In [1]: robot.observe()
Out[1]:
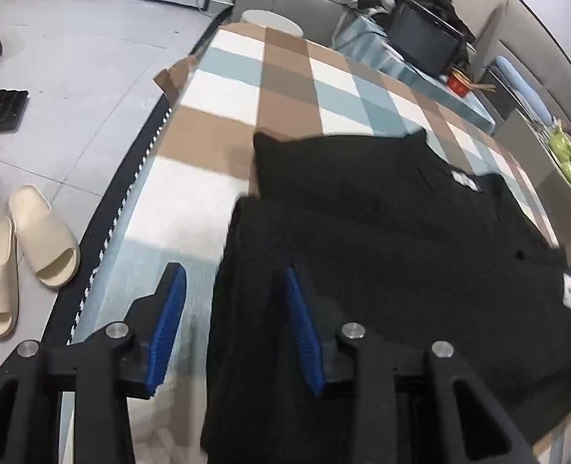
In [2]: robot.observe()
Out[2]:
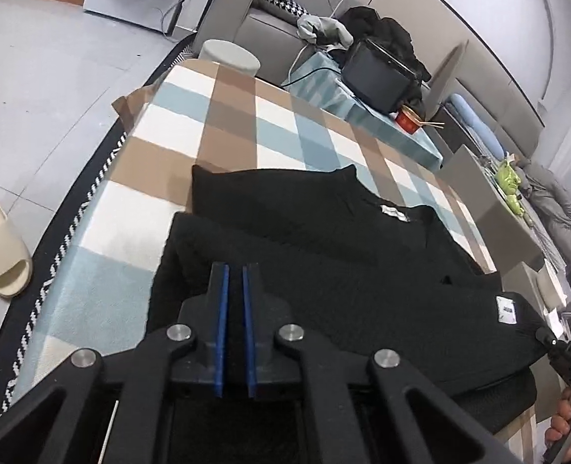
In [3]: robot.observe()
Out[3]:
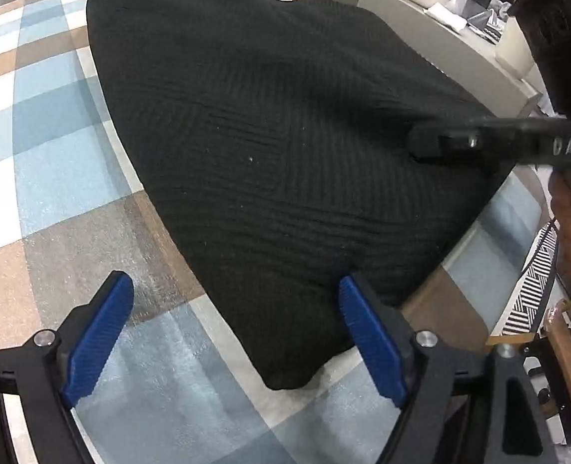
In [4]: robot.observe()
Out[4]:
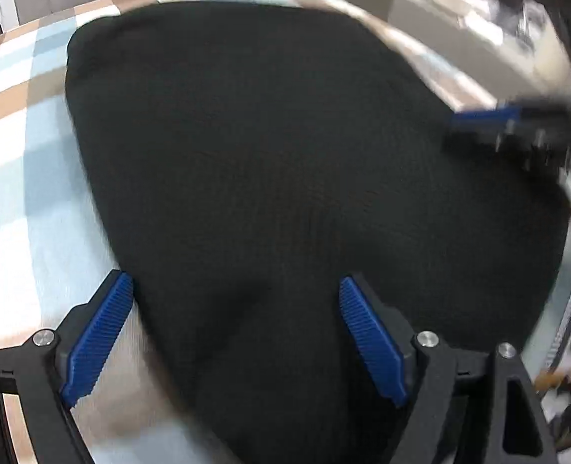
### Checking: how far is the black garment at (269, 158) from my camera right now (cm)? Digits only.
17.6

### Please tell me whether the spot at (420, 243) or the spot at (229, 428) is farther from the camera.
spot at (420, 243)

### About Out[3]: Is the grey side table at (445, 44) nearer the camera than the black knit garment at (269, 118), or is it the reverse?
black knit garment

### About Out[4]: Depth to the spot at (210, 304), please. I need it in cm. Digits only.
12.9

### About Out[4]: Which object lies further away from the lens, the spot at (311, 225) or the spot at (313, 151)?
spot at (313, 151)

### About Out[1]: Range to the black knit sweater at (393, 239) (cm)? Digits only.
23.4

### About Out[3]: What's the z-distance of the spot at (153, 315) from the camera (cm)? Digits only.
13.6

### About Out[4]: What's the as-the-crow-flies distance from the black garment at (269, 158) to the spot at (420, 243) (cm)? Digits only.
10.1

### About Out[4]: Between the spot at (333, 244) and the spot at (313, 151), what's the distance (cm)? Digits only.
6.3

